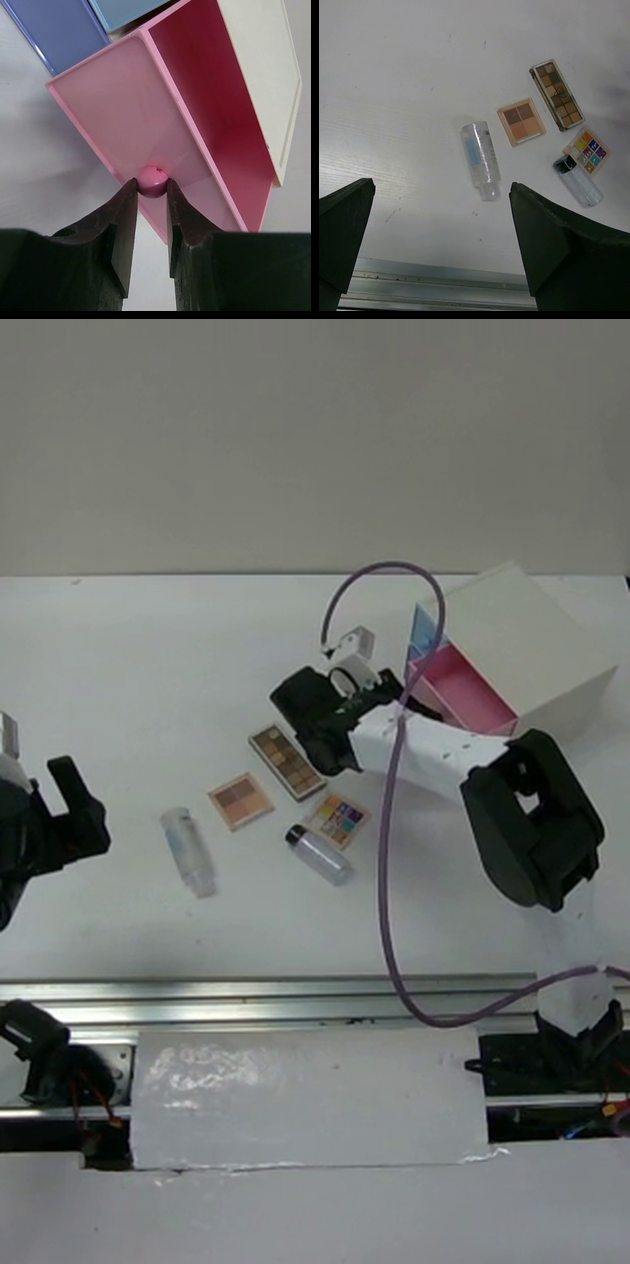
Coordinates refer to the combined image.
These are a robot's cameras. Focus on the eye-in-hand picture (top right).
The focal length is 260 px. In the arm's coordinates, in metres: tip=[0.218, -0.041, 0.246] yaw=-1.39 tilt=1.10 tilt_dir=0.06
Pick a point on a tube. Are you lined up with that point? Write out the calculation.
Tube: at (482, 159)
Where the gripper would land, going straight down: (410, 200)
Error right in the image: about 0.100 m
Error up in the image: about 0.060 m
Image right, in the arm's axes = (cos(yaw), sin(yaw)) = (cos(-1.39), sin(-1.39)) = (0.180, -0.984)
Image up, in the arm's axes = (-sin(yaw), cos(yaw)) = (0.984, 0.180)
Move = error right * image right + error up * image up = 0.100 * (0.180, -0.984) + 0.060 * (0.984, 0.180) = (0.077, -0.088) m
Goal = tip + move = (0.218, -0.041) + (0.077, -0.088) = (0.295, -0.129) m
Length of the move = sqrt(0.077^2 + (-0.088)^2) = 0.117 m
Lined up (within 0.02 m)? 0.117 >= 0.02, so no
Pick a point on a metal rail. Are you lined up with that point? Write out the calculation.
Metal rail: at (437, 294)
Where the gripper would land, going straight down: (410, 200)
Error right in the image: about 0.043 m
Error up in the image: about -0.136 m
Image right, in the arm's axes = (cos(yaw), sin(yaw)) = (cos(-1.39), sin(-1.39)) = (0.180, -0.984)
Image up, in the arm's axes = (-sin(yaw), cos(yaw)) = (0.984, 0.180)
Move = error right * image right + error up * image up = 0.043 * (0.180, -0.984) + (-0.136) * (0.984, 0.180) = (-0.126, -0.067) m
Goal = tip + move = (0.218, -0.041) + (-0.126, -0.067) = (0.092, -0.108) m
Length of the move = sqrt((-0.126)^2 + (-0.067)^2) = 0.143 m
Lined up (within 0.02 m)? 0.143 >= 0.02, so no
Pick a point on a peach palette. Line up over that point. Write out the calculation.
Peach palette: at (522, 122)
Where the gripper would land, going straight down: (410, 200)
Error right in the image: about 0.182 m
Error up in the image: about 0.132 m
Image right, in the arm's axes = (cos(yaw), sin(yaw)) = (cos(-1.39), sin(-1.39)) = (0.180, -0.984)
Image up, in the arm's axes = (-sin(yaw), cos(yaw)) = (0.984, 0.180)
Move = error right * image right + error up * image up = 0.182 * (0.180, -0.984) + 0.132 * (0.984, 0.180) = (0.163, -0.155) m
Goal = tip + move = (0.218, -0.041) + (0.163, -0.155) = (0.381, -0.196) m
Length of the move = sqrt(0.163^2 + (-0.155)^2) = 0.225 m
Lined up before moving (within 0.02 m)? 0.225 >= 0.02, so no
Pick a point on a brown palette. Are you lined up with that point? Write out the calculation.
Brown palette: at (557, 95)
Where the gripper would land, going straight down: (410, 200)
Error right in the image: about 0.255 m
Error up in the image: about 0.189 m
Image right, in the arm's axes = (cos(yaw), sin(yaw)) = (cos(-1.39), sin(-1.39)) = (0.180, -0.984)
Image up, in the arm's axes = (-sin(yaw), cos(yaw)) = (0.984, 0.180)
Move = error right * image right + error up * image up = 0.255 * (0.180, -0.984) + 0.189 * (0.984, 0.180) = (0.232, -0.217) m
Goal = tip + move = (0.218, -0.041) + (0.232, -0.217) = (0.450, -0.258) m
Length of the move = sqrt(0.232^2 + (-0.217)^2) = 0.318 m
Lined up (within 0.02 m)? 0.318 >= 0.02, so no
